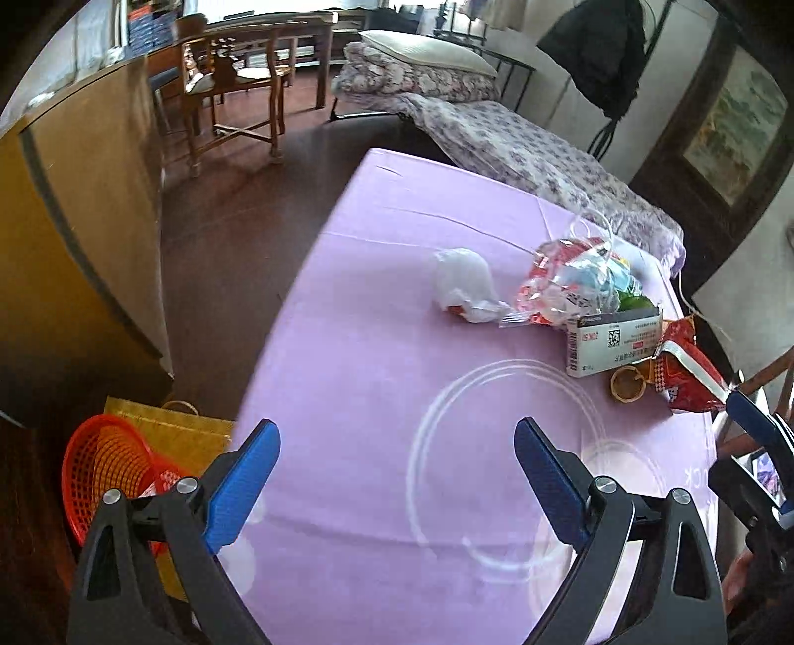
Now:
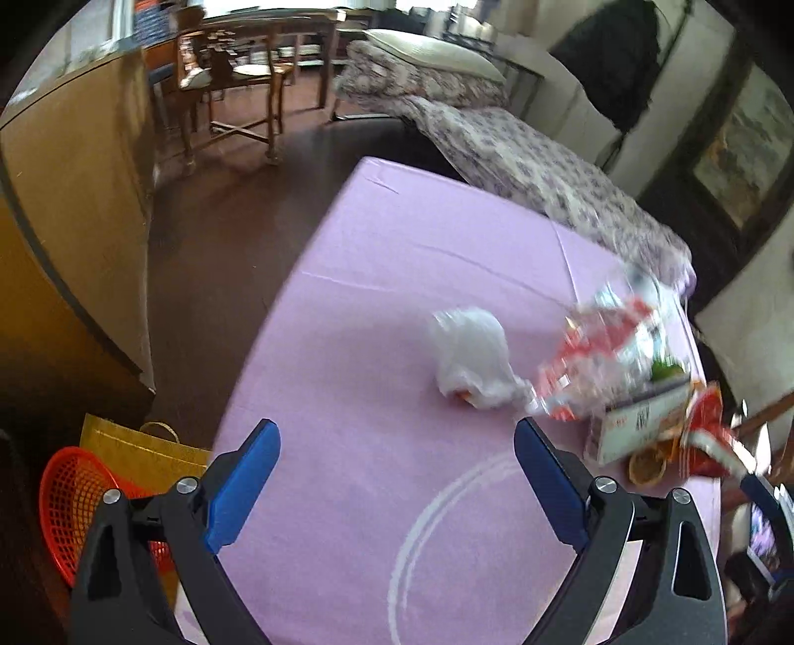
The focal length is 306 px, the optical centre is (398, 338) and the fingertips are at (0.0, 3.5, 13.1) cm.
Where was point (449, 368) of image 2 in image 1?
[446, 288]
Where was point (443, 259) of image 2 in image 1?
[439, 222]
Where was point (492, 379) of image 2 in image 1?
[480, 299]
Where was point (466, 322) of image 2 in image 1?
[459, 256]
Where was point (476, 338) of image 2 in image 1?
[467, 269]
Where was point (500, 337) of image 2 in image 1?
[487, 270]
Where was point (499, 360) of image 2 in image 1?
[486, 286]
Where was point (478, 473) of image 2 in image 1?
[476, 373]
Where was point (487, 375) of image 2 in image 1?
[476, 296]
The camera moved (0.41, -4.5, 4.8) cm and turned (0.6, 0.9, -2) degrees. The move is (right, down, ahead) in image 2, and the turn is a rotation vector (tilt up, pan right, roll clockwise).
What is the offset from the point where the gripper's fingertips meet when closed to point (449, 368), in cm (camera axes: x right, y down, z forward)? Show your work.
Match in image 1: (446, 288)
Lens distortion: small
Corrected for the turn = (446, 288) rotated by (-0.6, -0.9, 2) degrees = (443, 293)
Disparity in y = 293 - 368 = -75 px
Pixels from centre = 293 - 338 = -45 px
Depth = (focal length * move down - pixels from centre * move ahead) / disparity = (306 * (-4.5) - (-45) * 4.8) / (-75) = (-1377 - (-216)) / (-75) = -1161 / (-75) = 15.5 cm
Right of the camera = (x - centre x) * depth / focal length = (449 - 398) * 15.5 / 306 = 2.6 cm
Down from the camera = (y - centre y) * depth / focal length = (368 - 338) * 15.5 / 306 = 1.5 cm
Offset = (right, down, depth) - fingertips = (2.6, 1.5, 15.5) - (0.0, 3.5, 13.1) = (2.6, -2.0, 2.4) cm
Between the fingers? no
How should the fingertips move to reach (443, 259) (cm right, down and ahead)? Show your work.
Match in image 1: (439, 222)
Lens distortion: too large to triangulate
Estimated depth ~ 22.7 cm
Right of the camera ~ 3.5 cm
Down from the camera ~ -6.1 cm
Offset = (right, down, depth) - fingertips = (3.5, -6.1, 22.7) - (0.0, 3.5, 13.1) = (3.5, -9.6, 9.6) cm
Between the fingers? no
